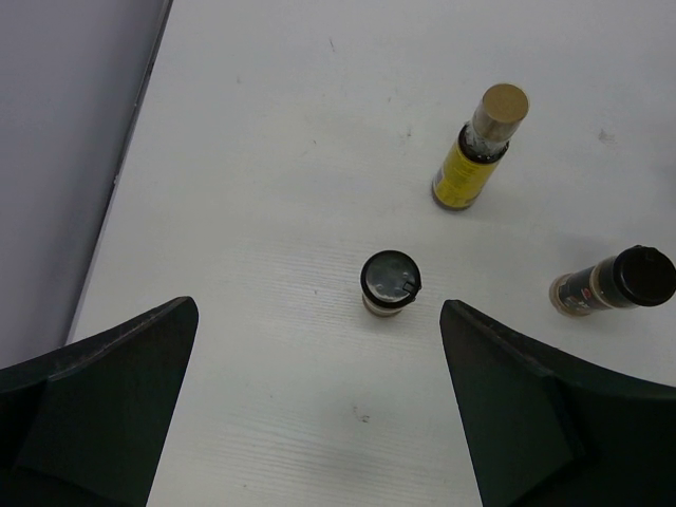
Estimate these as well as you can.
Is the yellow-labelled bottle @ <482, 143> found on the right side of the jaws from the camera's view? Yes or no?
Yes
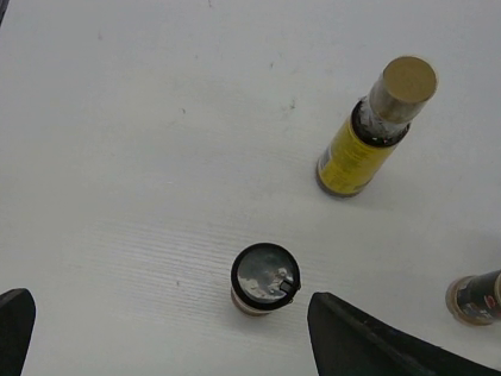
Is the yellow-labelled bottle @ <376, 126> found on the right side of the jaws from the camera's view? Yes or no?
Yes
